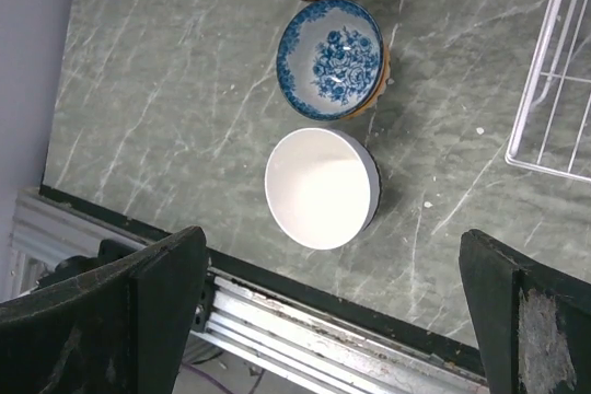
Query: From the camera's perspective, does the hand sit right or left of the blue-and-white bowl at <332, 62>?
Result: Right.
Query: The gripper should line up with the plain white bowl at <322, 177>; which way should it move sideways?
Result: Left.
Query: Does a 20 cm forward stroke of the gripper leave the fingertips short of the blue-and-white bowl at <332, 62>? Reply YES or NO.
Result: YES.
